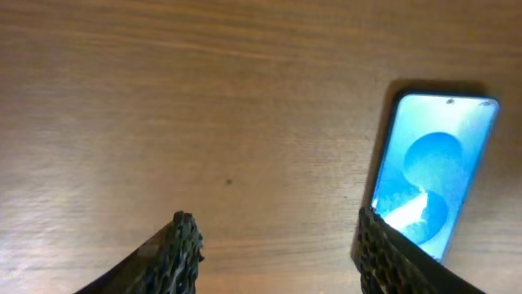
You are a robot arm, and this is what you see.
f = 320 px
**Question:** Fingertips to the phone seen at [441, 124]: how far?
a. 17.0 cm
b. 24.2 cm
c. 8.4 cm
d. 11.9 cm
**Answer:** a

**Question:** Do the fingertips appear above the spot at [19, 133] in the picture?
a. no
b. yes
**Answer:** a

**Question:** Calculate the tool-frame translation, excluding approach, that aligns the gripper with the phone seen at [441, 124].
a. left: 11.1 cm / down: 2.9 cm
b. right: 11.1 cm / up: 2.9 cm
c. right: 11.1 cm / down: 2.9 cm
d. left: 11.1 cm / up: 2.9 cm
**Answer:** c

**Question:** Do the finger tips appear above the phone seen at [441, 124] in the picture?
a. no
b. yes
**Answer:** a

